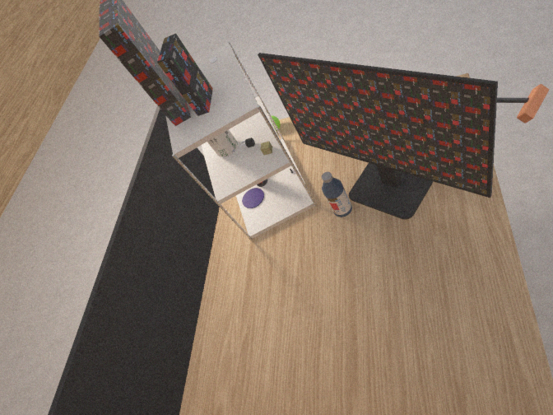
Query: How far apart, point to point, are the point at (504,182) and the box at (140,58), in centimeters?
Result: 176 cm
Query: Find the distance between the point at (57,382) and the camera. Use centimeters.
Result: 233 cm
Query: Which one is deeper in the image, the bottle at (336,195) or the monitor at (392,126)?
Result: the bottle
